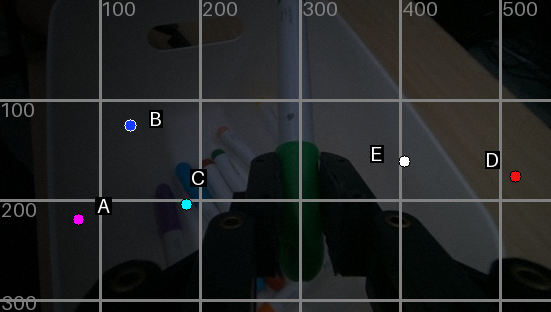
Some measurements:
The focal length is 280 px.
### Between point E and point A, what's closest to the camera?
Point A.

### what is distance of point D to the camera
13.1 in.

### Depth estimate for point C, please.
10.3 in.

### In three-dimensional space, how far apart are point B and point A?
6.1 in.

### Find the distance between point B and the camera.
10.3 in.

